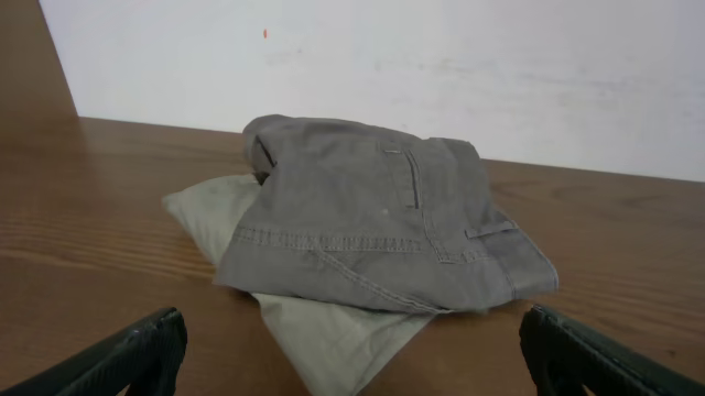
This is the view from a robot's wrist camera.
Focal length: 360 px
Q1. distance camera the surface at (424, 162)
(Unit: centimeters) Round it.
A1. It's about 35 cm away.

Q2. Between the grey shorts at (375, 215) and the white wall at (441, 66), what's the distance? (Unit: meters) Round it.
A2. It's about 0.37 m.

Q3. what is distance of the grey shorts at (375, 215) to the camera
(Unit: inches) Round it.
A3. It's about 11 in away.

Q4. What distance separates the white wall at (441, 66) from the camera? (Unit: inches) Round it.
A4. I'd say 22 in.

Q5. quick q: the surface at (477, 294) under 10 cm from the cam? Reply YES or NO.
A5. NO

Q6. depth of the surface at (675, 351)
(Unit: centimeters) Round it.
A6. It's 30 cm away.

